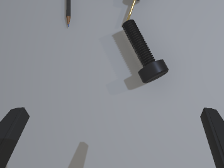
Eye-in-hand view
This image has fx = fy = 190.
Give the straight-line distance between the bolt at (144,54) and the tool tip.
Looks like 0.148 meters.
